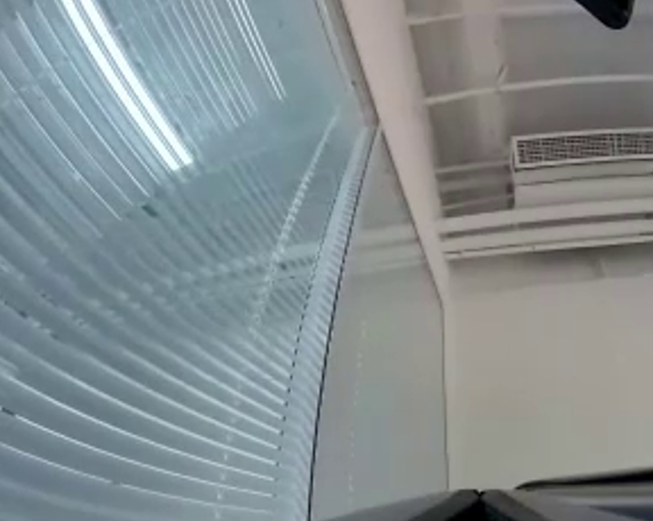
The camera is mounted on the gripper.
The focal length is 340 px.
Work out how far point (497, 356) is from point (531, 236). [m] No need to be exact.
~0.70 meters
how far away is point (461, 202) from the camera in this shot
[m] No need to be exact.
~1.90 meters
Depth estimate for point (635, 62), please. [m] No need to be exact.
~1.19 meters
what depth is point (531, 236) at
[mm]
~1560 millimeters
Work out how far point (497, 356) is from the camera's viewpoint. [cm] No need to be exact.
~165 centimeters
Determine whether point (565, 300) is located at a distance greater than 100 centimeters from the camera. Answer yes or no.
yes
